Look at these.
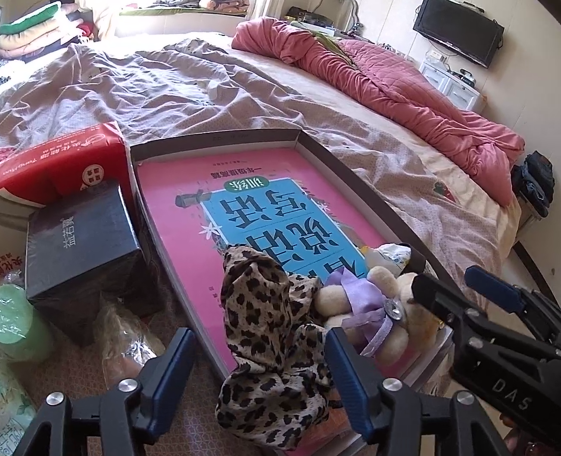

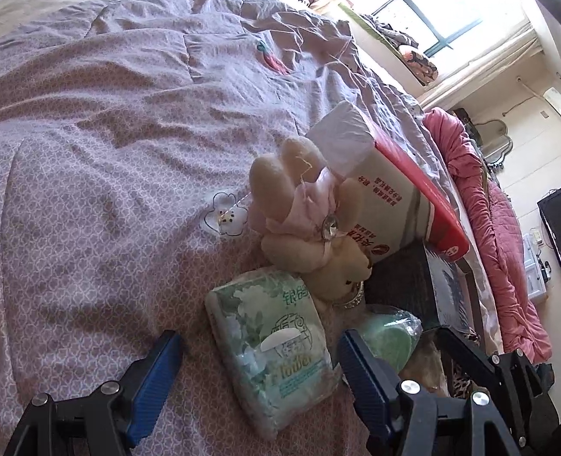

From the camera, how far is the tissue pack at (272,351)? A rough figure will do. 109 mm
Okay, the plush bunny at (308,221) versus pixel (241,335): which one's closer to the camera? pixel (241,335)
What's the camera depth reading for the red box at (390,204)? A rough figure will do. 168 mm
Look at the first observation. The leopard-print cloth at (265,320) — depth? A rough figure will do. 111 mm
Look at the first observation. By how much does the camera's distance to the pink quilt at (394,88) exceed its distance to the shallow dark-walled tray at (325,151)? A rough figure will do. 390 mm
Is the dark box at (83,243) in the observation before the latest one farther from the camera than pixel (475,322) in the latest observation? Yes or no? no
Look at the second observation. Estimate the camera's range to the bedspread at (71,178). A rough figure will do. 95 mm
